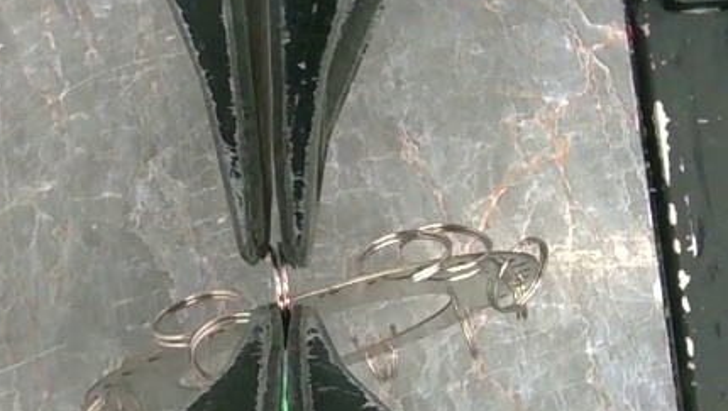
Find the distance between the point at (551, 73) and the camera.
41 centimeters
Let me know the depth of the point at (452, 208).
39 centimeters
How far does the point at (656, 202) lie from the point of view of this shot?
39 centimeters
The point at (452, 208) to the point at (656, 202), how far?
10 centimeters
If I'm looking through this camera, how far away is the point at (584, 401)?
36 centimeters
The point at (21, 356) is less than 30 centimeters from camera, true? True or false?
false
